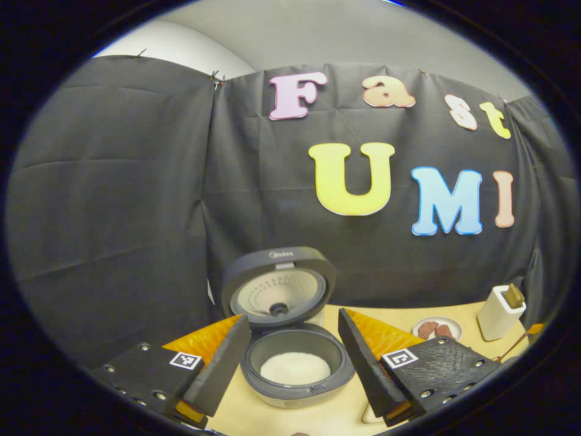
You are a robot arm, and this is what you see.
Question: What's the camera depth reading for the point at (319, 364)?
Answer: Depth: 36.8 centimeters.

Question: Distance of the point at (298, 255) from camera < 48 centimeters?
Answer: yes

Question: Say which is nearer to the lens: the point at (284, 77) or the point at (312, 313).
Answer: That would be the point at (312, 313).

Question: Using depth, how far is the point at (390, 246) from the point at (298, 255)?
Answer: My estimate is 54.6 centimeters.

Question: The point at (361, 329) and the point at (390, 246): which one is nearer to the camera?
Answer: The point at (361, 329) sits closer.

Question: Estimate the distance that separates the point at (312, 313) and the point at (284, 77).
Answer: approx 123.5 centimeters

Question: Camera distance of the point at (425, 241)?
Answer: Estimated at 65.7 centimeters.

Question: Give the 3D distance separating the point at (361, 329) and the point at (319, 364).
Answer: Roughly 44.4 centimeters in a straight line.

